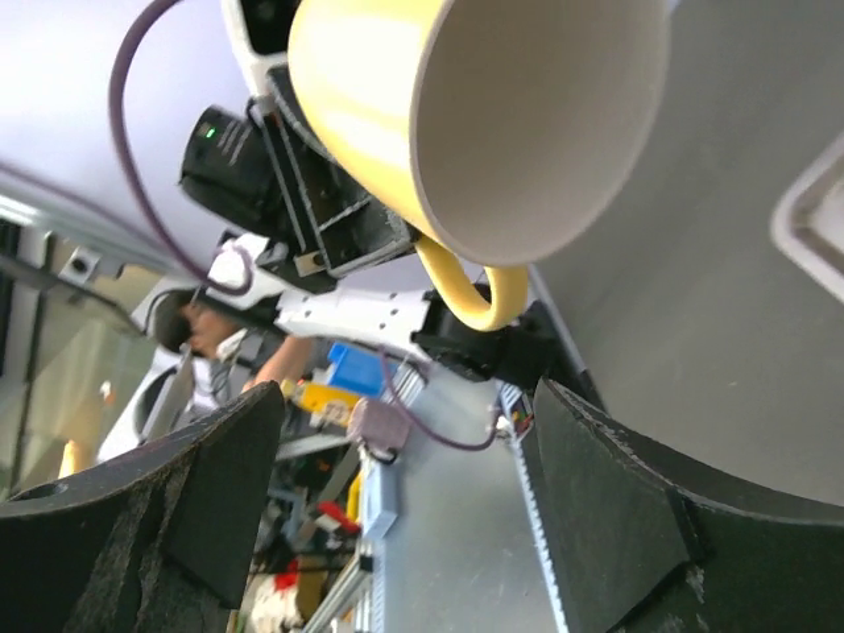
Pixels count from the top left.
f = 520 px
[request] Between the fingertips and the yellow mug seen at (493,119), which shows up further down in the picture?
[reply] the fingertips
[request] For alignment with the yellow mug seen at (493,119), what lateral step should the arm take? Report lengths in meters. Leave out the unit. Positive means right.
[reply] 0.025
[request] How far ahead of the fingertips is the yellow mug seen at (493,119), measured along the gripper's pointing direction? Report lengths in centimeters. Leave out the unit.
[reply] 6.3
